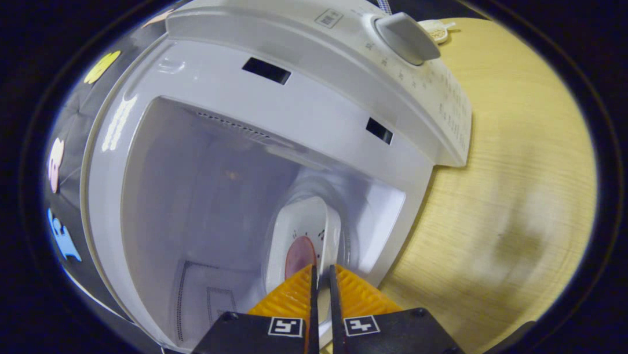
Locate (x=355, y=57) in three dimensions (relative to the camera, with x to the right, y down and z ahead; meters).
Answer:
(0.019, -0.065, 0.069)

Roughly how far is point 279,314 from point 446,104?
0.18 m

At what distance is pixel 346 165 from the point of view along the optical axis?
0.378 feet

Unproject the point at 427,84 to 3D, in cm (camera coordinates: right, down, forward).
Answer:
(7.2, -7.0, 8.9)

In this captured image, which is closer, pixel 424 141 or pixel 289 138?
pixel 289 138

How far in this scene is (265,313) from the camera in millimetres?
62

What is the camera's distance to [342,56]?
6.8 cm

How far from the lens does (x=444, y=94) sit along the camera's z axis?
0.10 m

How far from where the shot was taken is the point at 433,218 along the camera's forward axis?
5.57 inches

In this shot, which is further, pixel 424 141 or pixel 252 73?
pixel 424 141

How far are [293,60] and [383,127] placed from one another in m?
0.08

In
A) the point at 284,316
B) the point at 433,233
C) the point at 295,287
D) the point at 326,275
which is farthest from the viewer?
the point at 433,233

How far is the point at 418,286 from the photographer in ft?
0.39

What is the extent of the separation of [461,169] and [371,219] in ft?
0.34

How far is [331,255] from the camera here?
12.7 centimetres

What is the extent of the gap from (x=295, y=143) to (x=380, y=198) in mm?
98

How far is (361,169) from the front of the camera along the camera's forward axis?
4.66 inches

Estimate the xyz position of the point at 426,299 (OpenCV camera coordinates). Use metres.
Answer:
(0.099, 0.117, 0.103)

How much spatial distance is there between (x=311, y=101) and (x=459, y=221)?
0.15 metres

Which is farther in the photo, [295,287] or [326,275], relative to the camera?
[326,275]

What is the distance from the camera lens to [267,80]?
0.08 meters

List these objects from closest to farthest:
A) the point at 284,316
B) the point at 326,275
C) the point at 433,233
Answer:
1. the point at 284,316
2. the point at 326,275
3. the point at 433,233

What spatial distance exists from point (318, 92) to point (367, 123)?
0.04 meters
